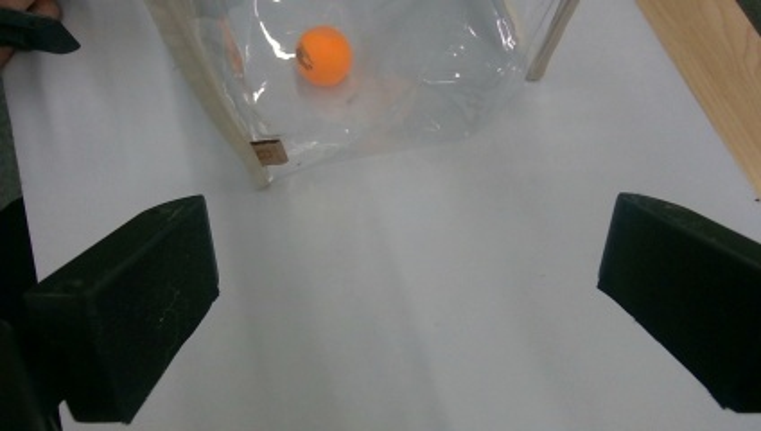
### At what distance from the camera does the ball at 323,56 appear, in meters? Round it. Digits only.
0.28

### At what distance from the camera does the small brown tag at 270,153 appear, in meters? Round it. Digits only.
0.24

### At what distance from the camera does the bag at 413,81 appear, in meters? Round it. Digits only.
0.30

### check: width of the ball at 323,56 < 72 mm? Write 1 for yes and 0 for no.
1

